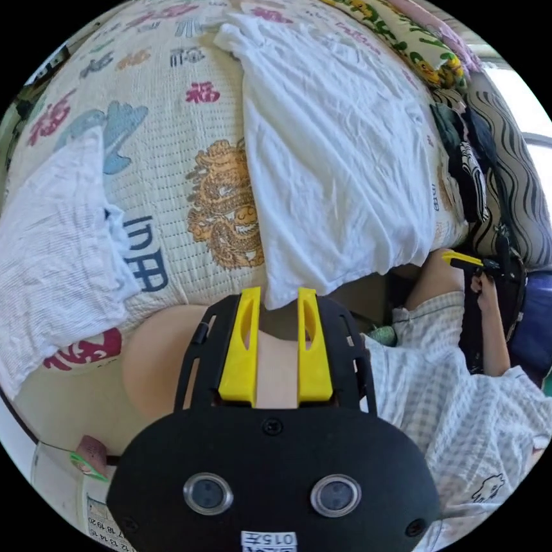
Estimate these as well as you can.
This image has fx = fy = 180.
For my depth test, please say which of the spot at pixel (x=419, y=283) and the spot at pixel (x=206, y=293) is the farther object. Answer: the spot at pixel (x=419, y=283)
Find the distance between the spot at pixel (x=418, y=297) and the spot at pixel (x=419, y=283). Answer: 7.0 centimetres
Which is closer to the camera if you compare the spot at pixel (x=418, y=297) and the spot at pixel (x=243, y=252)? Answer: the spot at pixel (x=243, y=252)
